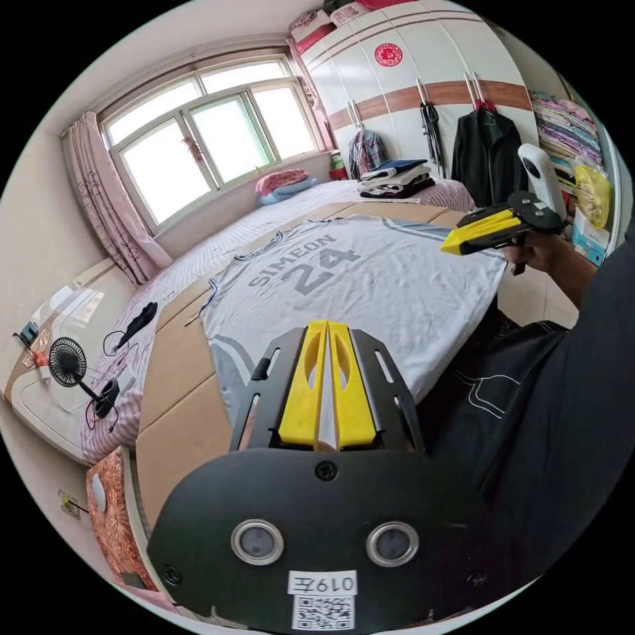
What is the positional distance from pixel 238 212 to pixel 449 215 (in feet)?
9.136

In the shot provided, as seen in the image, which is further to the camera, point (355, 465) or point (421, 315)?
point (421, 315)

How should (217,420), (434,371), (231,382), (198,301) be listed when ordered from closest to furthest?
(434,371) → (217,420) → (231,382) → (198,301)

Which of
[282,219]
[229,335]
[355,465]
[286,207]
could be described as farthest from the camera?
[286,207]

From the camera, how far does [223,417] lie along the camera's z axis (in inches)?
13.20

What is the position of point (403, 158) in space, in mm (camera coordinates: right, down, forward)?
(1156, -2171, 1922)

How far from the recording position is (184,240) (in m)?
2.211

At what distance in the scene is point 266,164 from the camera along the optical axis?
263.7 centimetres

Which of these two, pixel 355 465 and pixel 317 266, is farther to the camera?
pixel 317 266

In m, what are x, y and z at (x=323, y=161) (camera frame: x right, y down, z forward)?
(0.106, -2.931, 2.928)

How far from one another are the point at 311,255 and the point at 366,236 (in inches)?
8.72

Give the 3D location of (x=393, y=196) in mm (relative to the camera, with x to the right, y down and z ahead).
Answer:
(476, -765, 1010)

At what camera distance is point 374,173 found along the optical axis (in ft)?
3.316

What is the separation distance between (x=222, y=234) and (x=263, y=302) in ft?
6.563

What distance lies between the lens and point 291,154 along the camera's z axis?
2.781 m

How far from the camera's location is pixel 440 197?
103.6 cm

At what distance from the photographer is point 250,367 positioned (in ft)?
1.299

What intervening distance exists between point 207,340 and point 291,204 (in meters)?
1.868

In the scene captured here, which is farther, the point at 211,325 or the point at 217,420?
the point at 211,325

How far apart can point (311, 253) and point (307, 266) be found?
9.8cm

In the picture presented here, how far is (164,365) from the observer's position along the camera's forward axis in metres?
0.542

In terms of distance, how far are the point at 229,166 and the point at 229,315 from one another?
328.1 centimetres

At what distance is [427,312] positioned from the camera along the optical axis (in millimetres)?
356
